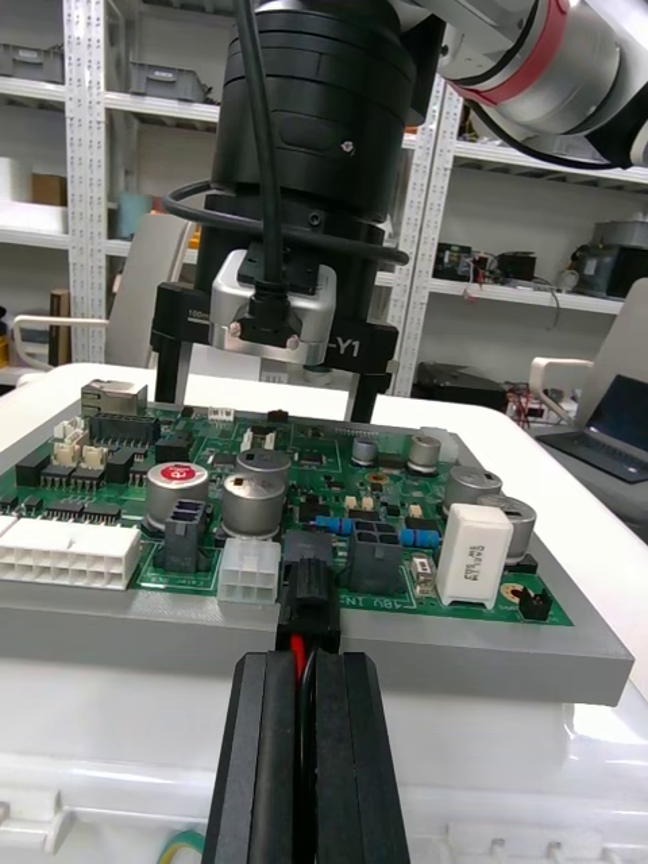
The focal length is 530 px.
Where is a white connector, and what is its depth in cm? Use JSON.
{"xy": [23, 550], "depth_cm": 12.9}
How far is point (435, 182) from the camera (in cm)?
245.5
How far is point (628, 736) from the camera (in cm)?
15.5
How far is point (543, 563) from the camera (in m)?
0.163
